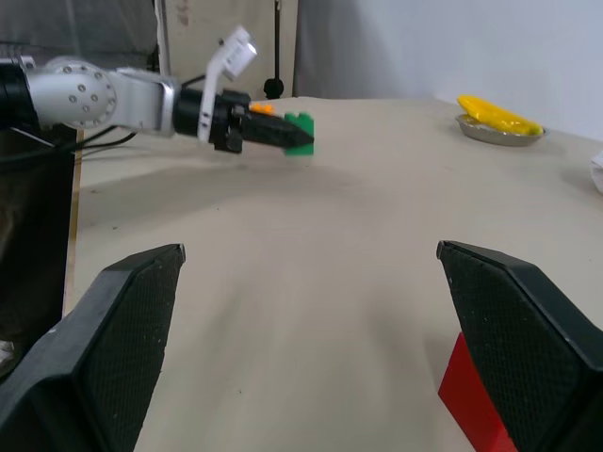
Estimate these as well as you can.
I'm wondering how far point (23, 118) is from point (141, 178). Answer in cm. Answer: 10.5 cm
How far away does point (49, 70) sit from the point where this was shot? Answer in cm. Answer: 30.7 cm
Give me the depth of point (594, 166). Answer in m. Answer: 0.397 m
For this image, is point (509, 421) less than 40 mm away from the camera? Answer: No
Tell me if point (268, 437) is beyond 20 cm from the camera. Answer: No
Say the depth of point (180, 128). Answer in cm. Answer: 37.1 cm
